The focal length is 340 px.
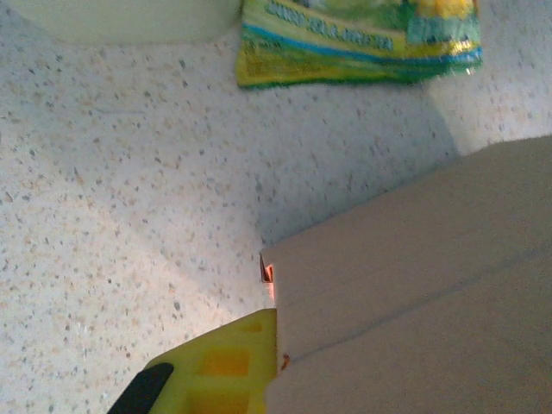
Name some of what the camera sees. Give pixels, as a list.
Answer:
- box panel (414, 285)

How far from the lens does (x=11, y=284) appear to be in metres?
0.191

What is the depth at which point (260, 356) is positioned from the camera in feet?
0.221

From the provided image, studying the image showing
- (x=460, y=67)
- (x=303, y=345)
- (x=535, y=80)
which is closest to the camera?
(x=303, y=345)

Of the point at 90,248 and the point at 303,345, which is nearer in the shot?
the point at 303,345

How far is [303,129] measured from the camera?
20.0 cm

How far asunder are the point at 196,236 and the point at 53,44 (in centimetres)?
13.5

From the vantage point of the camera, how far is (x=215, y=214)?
0.198 m

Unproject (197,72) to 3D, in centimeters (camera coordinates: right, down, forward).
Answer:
(-4.5, -7.7, 19.4)

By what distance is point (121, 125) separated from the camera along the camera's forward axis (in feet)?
0.629

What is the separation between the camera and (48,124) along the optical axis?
18.9 cm

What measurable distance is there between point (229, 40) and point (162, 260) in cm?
13.4

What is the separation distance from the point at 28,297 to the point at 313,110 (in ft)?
0.654

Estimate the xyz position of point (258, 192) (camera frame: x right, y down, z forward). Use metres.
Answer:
(-0.010, -0.008, 0.200)

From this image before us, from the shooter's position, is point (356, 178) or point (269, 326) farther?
point (356, 178)

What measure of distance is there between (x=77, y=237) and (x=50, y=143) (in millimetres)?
56

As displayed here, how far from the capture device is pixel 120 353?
19.8 cm

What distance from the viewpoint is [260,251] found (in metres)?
0.202
